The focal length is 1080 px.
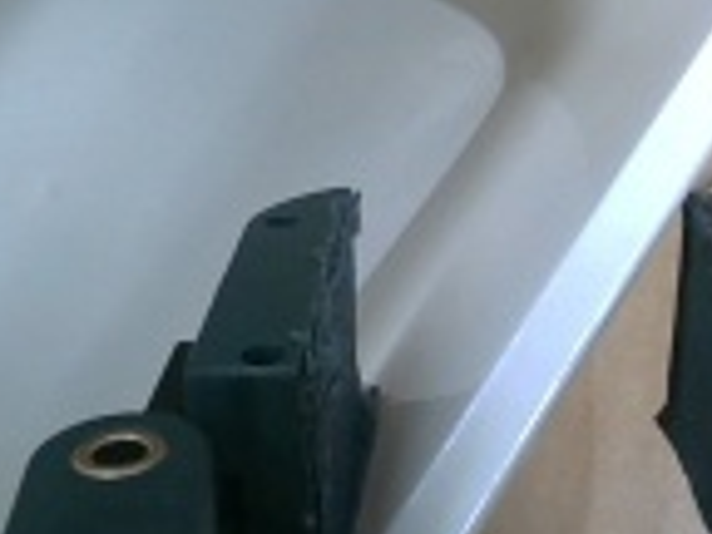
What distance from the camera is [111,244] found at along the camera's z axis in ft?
0.559

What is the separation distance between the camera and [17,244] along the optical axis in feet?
0.562

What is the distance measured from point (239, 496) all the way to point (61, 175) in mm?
107

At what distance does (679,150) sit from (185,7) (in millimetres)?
110

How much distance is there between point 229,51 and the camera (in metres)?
0.186

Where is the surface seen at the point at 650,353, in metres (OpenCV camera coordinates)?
(0.043, 0.013, 0.153)

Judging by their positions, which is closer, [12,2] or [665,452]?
[665,452]

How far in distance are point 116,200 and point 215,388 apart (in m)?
0.101

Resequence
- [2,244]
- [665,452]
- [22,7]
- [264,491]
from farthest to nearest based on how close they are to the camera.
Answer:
[22,7]
[2,244]
[665,452]
[264,491]

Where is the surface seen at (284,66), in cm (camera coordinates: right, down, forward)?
(-1.2, -3.3, 18.4)

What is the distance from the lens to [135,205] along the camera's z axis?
17.3 centimetres

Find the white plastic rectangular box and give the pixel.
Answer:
[561, 17]

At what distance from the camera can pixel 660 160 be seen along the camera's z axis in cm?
10.5

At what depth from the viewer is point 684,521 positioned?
0.464ft

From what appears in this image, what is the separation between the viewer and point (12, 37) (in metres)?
0.189

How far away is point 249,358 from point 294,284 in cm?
1.2

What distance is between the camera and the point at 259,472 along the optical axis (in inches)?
3.17

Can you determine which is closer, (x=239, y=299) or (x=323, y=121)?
(x=239, y=299)
